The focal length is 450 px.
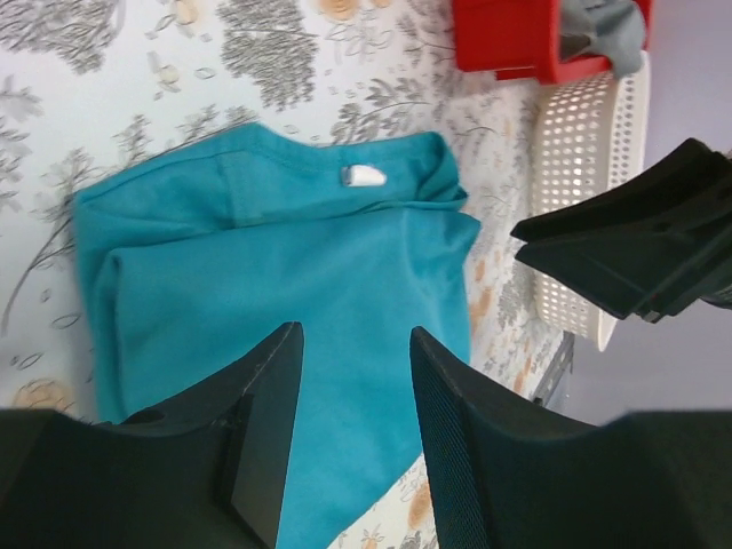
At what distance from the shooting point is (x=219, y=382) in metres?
0.093

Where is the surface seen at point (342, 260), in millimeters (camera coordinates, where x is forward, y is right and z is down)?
(228, -7, -9)

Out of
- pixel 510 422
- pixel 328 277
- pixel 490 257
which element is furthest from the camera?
pixel 490 257

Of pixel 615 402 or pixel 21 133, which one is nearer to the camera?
pixel 21 133

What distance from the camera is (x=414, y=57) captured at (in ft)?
0.985

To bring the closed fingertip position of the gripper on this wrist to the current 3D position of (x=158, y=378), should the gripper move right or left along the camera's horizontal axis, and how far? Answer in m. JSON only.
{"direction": "left", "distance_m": 0.070}

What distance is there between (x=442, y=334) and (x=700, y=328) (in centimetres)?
62.9

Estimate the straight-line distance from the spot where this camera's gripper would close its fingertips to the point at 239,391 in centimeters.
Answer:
6.6

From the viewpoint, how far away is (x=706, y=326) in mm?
695

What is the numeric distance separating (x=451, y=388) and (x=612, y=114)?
45.4 centimetres

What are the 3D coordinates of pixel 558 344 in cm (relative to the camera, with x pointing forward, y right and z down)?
(76.0, 34.3, 11.3)

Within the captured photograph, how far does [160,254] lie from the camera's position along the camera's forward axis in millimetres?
157

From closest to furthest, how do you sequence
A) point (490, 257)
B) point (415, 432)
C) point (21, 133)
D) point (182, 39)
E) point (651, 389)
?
point (21, 133)
point (182, 39)
point (415, 432)
point (490, 257)
point (651, 389)

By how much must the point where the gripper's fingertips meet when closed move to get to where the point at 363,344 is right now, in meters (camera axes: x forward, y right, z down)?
(0.102, 0.005, 0.019)

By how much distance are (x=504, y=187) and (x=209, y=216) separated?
359 millimetres

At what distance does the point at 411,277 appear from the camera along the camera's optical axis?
271 mm

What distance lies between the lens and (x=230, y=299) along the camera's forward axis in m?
0.181

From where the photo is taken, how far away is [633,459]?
0.033 metres

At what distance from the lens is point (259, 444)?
0.087 meters

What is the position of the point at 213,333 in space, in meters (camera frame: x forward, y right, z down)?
(0.177, -0.057, 0.022)

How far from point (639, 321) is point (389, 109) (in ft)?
2.221

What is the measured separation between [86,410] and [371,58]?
0.232 meters

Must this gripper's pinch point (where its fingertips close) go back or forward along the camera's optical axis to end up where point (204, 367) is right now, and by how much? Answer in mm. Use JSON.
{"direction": "forward", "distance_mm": 26}

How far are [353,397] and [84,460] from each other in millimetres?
224

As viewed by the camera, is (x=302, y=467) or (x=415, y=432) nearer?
(x=302, y=467)

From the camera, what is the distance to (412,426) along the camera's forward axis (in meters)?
0.301

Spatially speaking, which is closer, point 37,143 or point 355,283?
point 37,143
